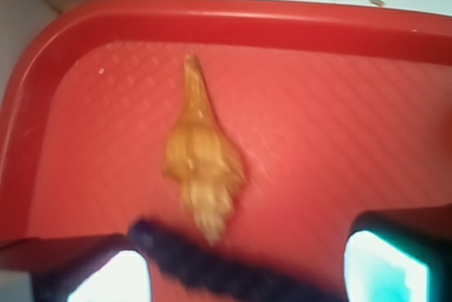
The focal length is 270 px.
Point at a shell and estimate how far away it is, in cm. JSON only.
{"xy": [202, 156], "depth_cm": 10.9}
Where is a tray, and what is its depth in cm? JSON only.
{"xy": [343, 24], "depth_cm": 11.6}
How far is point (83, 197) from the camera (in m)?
0.124
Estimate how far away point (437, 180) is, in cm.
11.6
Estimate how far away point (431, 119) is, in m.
0.120
